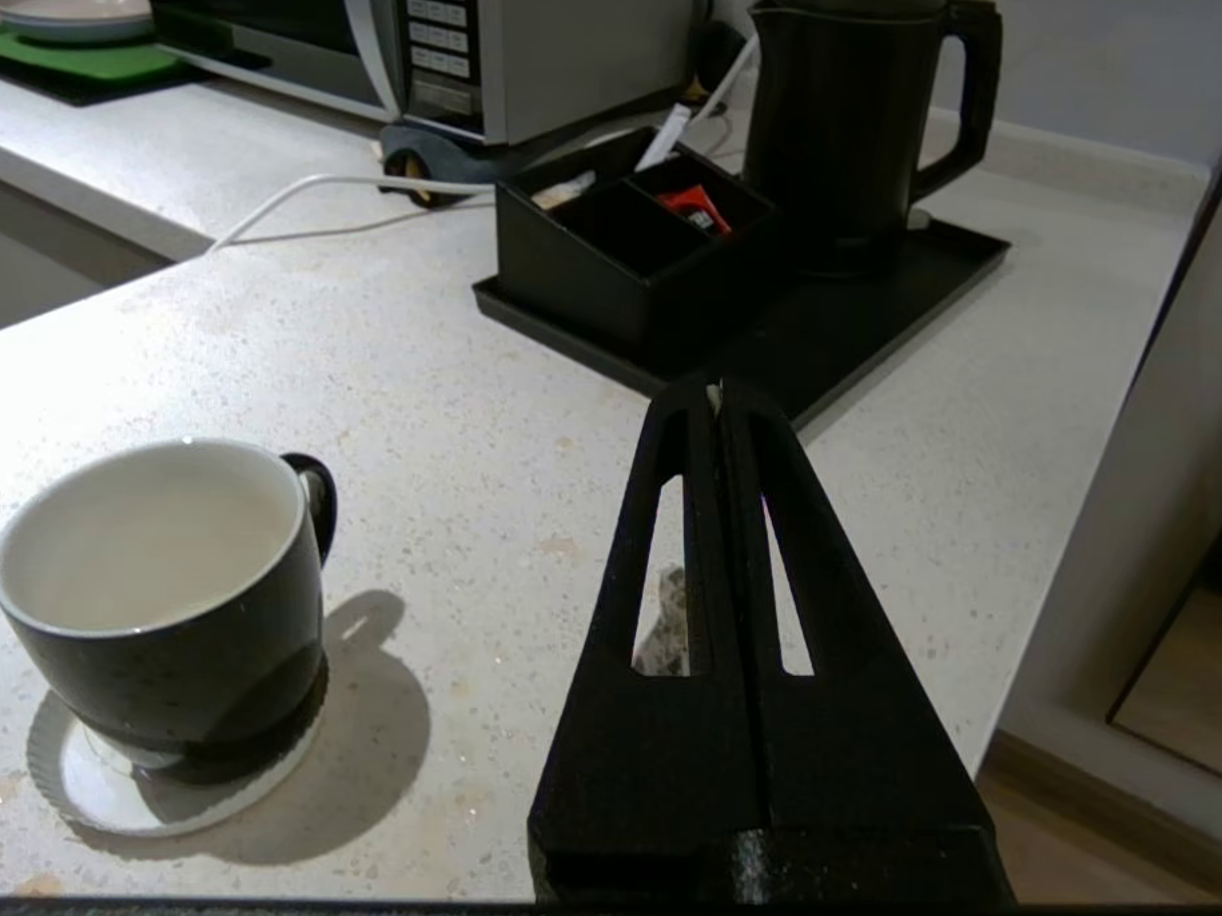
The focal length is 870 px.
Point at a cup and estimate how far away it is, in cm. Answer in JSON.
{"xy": [163, 589], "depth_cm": 31.5}
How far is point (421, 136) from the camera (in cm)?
73.9
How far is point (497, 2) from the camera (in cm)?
68.6
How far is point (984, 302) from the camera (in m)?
0.634
